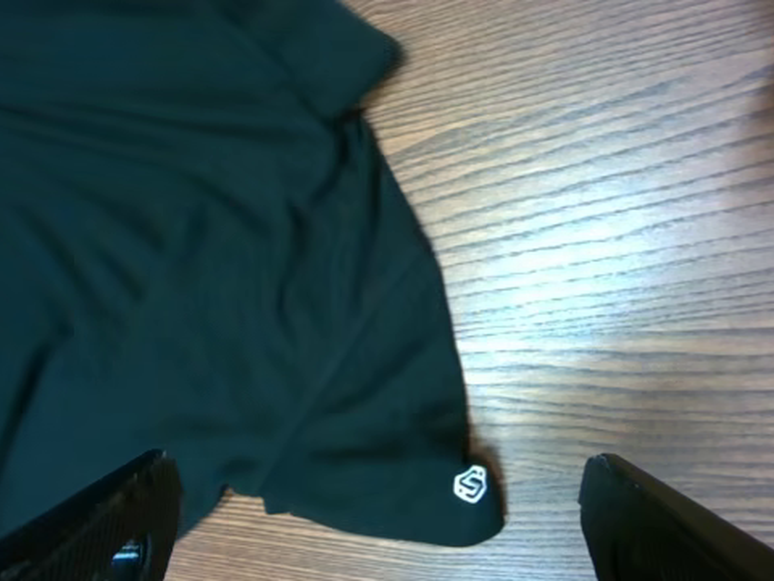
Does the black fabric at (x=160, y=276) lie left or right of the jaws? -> It's left for the black fabric at (x=160, y=276).
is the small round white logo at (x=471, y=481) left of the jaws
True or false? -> False
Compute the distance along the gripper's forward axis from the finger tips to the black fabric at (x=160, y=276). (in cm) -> Looks like 26.3 cm.
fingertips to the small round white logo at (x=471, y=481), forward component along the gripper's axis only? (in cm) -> Still 13.9 cm.
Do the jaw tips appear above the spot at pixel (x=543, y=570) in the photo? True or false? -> True.
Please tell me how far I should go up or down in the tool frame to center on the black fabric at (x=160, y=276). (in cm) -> It's 7.3 cm down in the gripper's frame.
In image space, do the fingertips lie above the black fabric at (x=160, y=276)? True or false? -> False.
